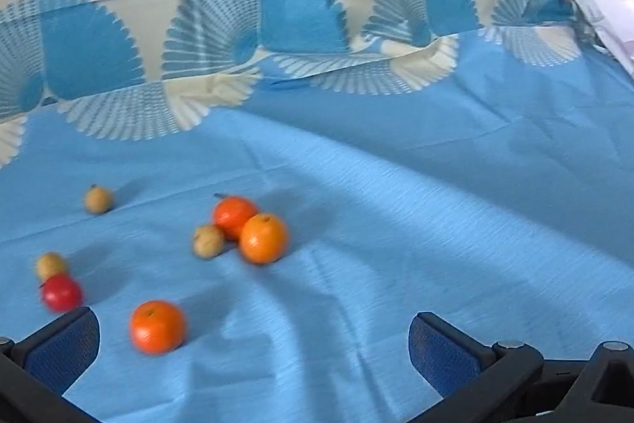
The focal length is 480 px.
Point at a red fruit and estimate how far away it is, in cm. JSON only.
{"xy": [60, 293], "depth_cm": 33.7}
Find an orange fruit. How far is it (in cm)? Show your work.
Location: (158, 321)
Endpoints: (158, 300), (158, 354)
Size in the image = 354 - 300 = 54 px
Actual size ≈ 3.6 cm
Depth = focal length · actual size / size in the image = 480 · 3.6 / 54 = 32.0 cm
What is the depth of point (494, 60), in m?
0.59
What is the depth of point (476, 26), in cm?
73.4
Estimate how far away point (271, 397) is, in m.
0.27
